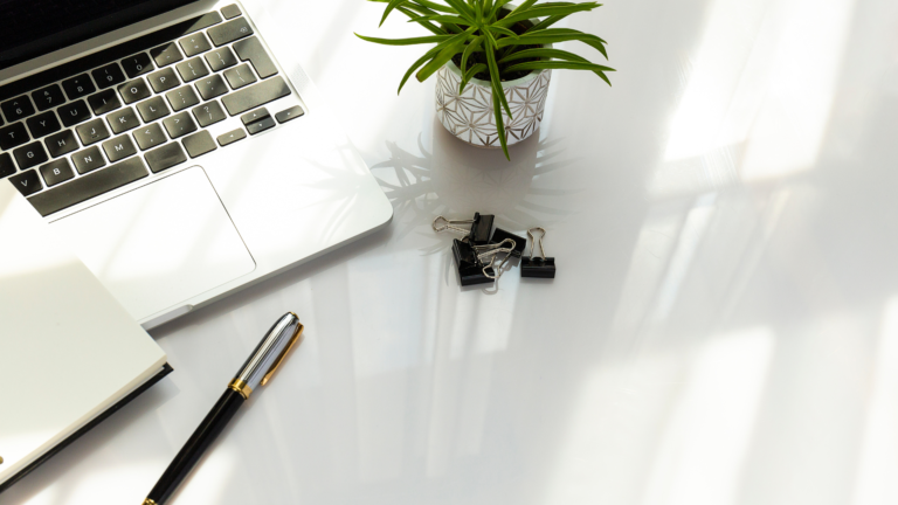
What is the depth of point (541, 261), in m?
0.54
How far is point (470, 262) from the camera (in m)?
0.54
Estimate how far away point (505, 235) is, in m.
0.55
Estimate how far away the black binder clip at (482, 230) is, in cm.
54.6
